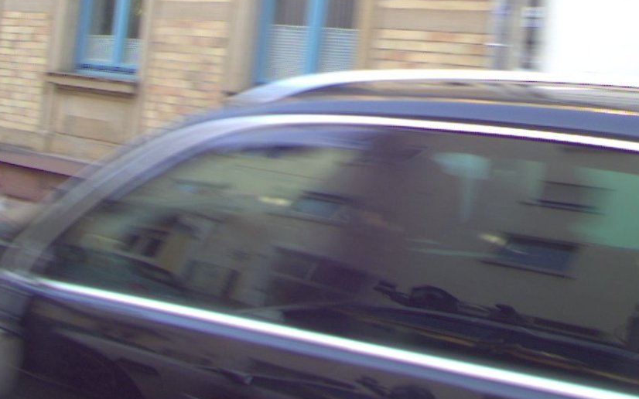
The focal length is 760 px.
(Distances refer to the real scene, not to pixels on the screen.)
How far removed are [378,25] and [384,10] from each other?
0.11 meters

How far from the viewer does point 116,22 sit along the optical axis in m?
7.60

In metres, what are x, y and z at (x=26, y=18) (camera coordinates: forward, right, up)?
(8.06, -3.10, 1.85)

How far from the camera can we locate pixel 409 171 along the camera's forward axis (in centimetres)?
158

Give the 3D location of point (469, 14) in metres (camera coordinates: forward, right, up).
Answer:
(5.35, 1.08, 1.28)

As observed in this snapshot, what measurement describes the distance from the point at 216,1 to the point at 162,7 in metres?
0.63

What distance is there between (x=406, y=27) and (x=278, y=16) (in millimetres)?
1623

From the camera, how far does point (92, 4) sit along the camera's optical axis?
310 inches

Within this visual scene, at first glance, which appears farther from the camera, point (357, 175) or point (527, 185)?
point (357, 175)

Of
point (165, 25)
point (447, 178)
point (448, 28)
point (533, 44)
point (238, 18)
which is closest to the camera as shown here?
point (447, 178)

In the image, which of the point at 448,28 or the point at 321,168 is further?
the point at 448,28

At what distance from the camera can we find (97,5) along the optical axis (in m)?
8.07

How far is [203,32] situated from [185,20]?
0.78 ft

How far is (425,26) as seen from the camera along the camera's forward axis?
5.55 m

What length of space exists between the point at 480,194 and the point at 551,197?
0.53 ft

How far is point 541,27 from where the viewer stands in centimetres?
509

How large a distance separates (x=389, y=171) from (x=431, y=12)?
4071 millimetres

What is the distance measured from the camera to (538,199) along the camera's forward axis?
1.48 m

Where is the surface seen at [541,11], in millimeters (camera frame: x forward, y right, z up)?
(5100, 1527, 1234)

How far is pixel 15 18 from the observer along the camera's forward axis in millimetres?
8140

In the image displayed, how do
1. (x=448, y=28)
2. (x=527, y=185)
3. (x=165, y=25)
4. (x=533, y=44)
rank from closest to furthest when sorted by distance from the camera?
(x=527, y=185) < (x=533, y=44) < (x=448, y=28) < (x=165, y=25)

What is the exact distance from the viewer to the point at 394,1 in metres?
5.68
